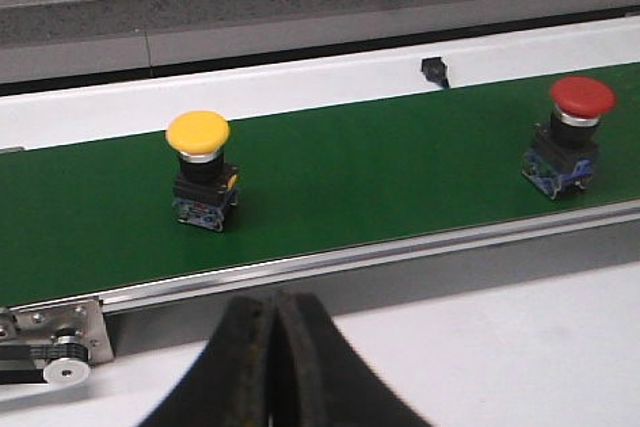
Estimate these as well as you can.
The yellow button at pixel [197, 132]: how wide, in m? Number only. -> 0.037
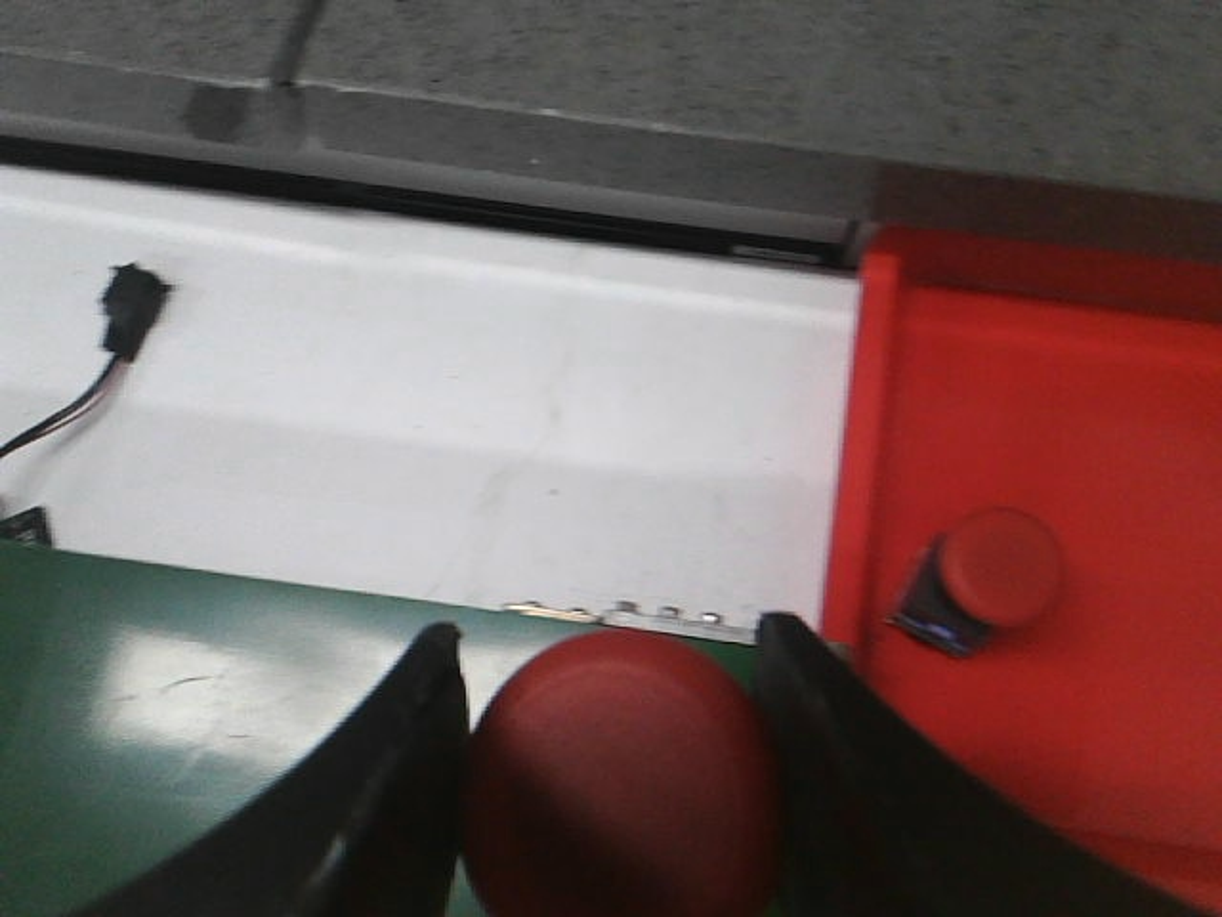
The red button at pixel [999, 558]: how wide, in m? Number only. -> 0.036
